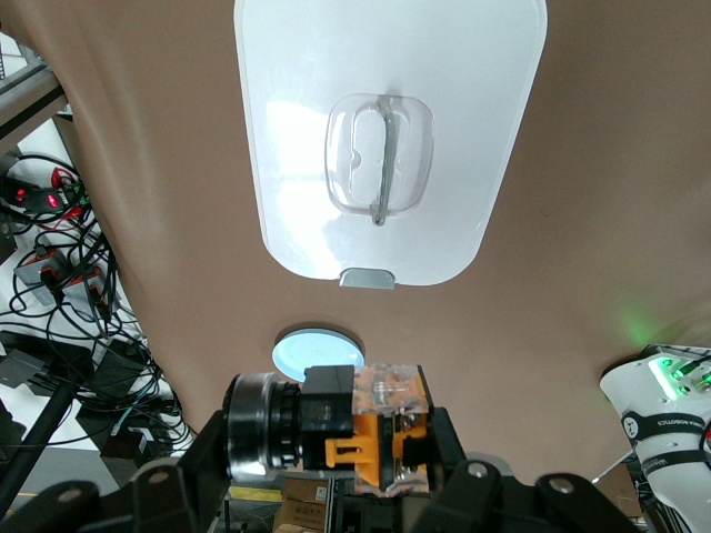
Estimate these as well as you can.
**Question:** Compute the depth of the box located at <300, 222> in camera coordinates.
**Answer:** 45.6 centimeters from the camera.

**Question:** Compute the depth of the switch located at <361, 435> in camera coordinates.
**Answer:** 13.2 centimeters from the camera.

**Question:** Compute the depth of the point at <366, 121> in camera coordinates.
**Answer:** 37.8 centimeters from the camera.

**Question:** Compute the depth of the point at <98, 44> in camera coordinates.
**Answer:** 48.6 centimeters from the camera.

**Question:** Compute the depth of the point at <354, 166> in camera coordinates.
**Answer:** 40.9 centimeters from the camera.

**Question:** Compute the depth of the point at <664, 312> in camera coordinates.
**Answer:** 77.0 centimeters from the camera.

